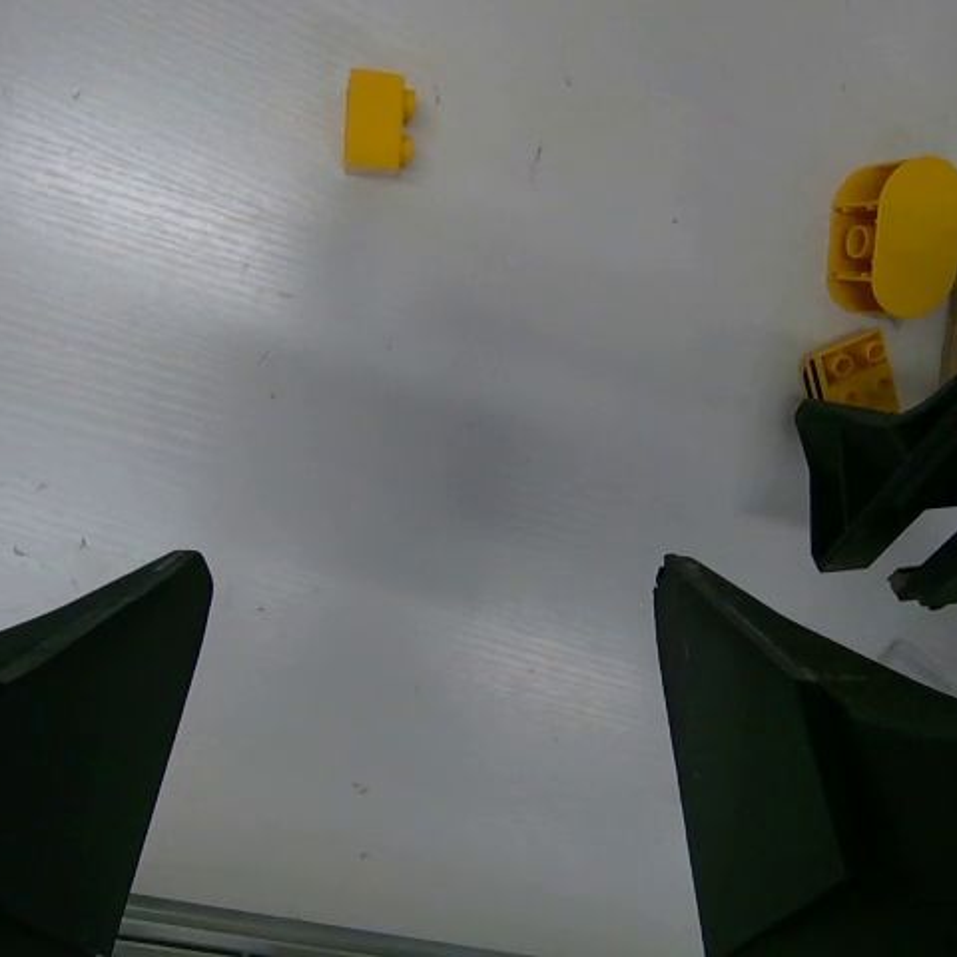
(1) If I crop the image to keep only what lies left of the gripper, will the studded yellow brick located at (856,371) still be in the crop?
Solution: no
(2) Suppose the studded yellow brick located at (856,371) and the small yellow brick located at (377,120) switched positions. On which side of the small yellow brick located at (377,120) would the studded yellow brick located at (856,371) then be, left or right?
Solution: left
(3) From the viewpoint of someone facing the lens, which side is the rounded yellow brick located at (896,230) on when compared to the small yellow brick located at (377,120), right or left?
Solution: left
